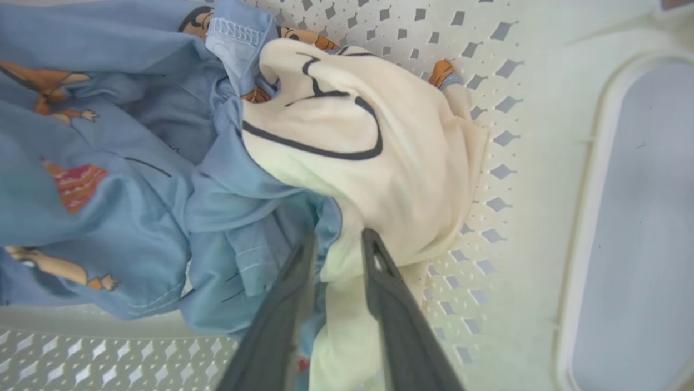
[request] In this picture, how far from the camera is the spot at pixel x=406, y=41?
[reply] Close to 11.6 centimetres.
[request] How far away does the clothes at x=176, y=178 sit from the point where this was shot?
[reply] Estimated at 10.3 centimetres.
[request] How far is the basket at x=526, y=162 located from the clothes at x=176, y=178?
[reply] It's about 12.5 centimetres.
[request] Is the spot at pixel x=95, y=289 nearer to the point the photo was taken from than the spot at pixel x=430, y=279?
[reply] yes
[request] How far off is the spot at pixel x=84, y=26 from the spot at pixel x=376, y=255?
[reply] Around 13.8 centimetres, point to point.
[request] what depth is the basket at x=526, y=162 at
[reply] I'd say 9.0 centimetres.
[request] Straight-line distance, the spot at pixel x=95, y=289 to the spot at pixel x=406, y=41?
[reply] The distance is about 15.4 centimetres.
